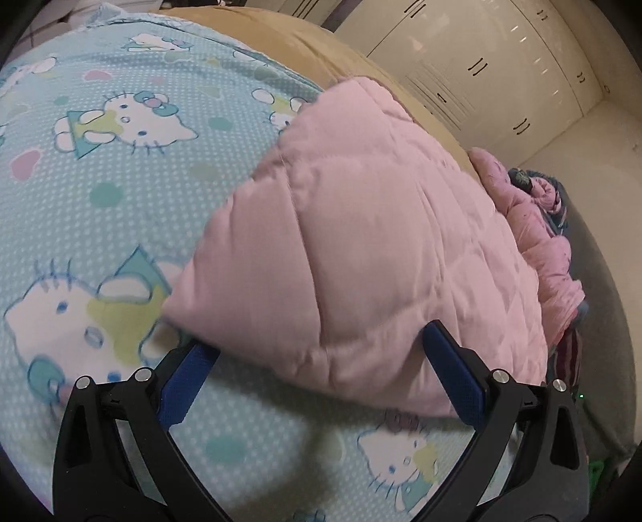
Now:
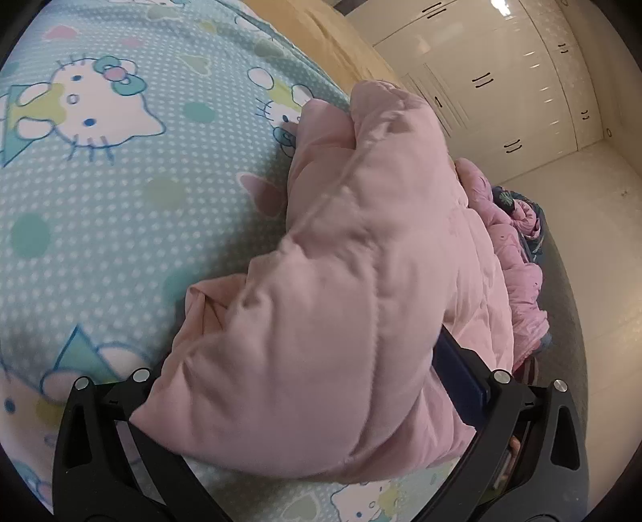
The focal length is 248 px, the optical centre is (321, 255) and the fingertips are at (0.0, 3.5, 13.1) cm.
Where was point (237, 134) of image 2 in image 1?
[251, 136]
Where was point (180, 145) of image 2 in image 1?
[211, 144]
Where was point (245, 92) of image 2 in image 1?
[253, 107]
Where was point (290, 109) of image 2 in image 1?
[290, 116]
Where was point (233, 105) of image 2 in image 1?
[245, 117]
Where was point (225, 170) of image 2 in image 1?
[245, 158]
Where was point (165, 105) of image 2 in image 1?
[194, 120]
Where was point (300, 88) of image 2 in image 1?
[297, 100]
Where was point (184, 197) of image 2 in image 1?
[218, 174]
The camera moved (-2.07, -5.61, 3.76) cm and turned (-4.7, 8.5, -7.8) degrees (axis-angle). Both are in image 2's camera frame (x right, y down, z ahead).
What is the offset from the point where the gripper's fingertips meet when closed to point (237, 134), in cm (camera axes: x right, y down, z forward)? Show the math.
Match in image 1: (251, 136)
Lens distortion: too large to triangulate
Depth by eye ≈ 15.3 cm
Right of the camera ≈ -6.0 cm
Down from the camera ≈ -8.6 cm
Offset = (right, down, depth) - fingertips = (-6.0, -8.6, 15.3) - (0.0, 3.5, 13.1) = (-6.0, -12.1, 2.2) cm
Would closing now pinch that exact spot? no
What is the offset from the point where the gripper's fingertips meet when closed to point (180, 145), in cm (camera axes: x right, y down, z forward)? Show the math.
Match in image 1: (211, 144)
Lens distortion: too large to triangulate
Depth by eye ≈ 11.8 cm
Right of the camera ≈ -8.3 cm
Down from the camera ≈ -6.5 cm
Offset = (right, down, depth) - fingertips = (-8.3, -6.5, 11.8) - (0.0, 3.5, 13.1) = (-8.3, -10.0, -1.3) cm
Would closing now pinch that exact spot? no
